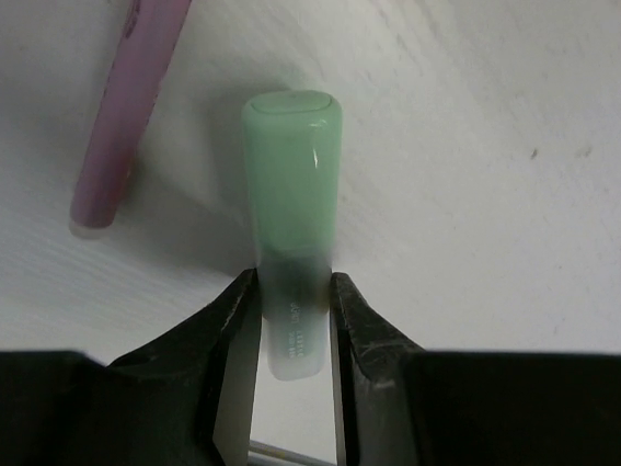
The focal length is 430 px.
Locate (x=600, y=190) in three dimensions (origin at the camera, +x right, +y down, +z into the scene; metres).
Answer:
(0.109, -0.016, 0.160)

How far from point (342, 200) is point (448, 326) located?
96 millimetres

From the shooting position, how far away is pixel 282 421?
0.23 meters

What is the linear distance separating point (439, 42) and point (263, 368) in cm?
14.7

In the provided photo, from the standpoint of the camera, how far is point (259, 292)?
0.13m

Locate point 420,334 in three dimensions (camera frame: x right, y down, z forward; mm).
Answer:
(51, 47, 199)

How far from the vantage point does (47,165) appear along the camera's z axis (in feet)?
0.37

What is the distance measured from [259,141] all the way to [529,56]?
0.267 ft

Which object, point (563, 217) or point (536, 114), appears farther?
point (563, 217)

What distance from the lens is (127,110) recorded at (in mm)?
106

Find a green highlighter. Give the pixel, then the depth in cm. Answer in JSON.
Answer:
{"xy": [292, 186], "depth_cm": 11.0}

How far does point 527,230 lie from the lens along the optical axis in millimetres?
167

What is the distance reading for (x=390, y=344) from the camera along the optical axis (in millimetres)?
82

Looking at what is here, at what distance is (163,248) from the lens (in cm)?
13.9

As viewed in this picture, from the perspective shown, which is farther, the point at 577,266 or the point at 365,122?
the point at 577,266

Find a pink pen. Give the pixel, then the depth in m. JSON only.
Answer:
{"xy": [134, 83], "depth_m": 0.102}

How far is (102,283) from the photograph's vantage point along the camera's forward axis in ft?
0.47

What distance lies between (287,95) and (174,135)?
33 millimetres

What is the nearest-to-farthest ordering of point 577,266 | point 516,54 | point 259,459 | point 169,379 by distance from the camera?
point 169,379, point 516,54, point 577,266, point 259,459
